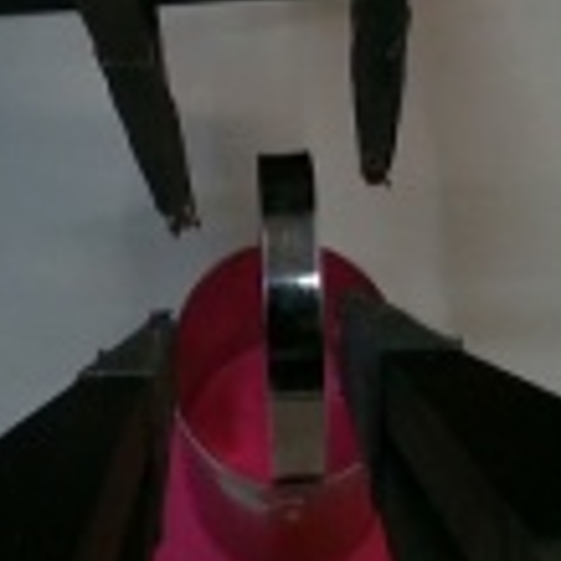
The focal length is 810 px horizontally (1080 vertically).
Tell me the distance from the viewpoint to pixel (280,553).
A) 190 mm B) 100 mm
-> A) 190 mm
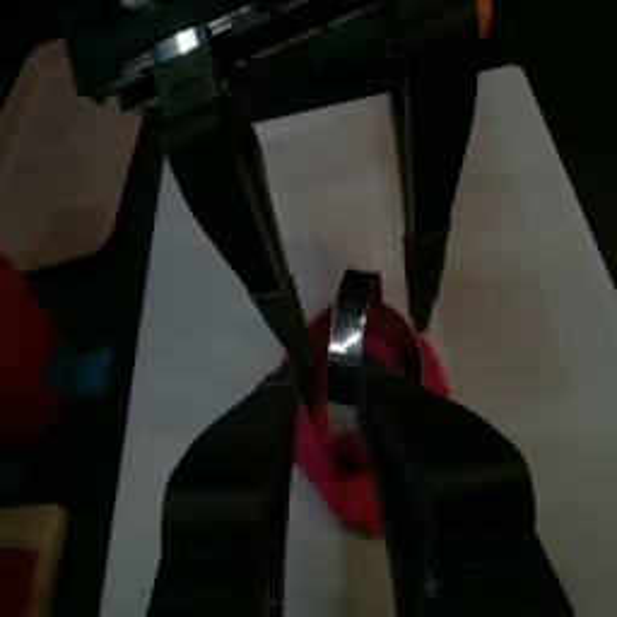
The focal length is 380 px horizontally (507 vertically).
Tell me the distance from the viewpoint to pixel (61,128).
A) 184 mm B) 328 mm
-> B) 328 mm
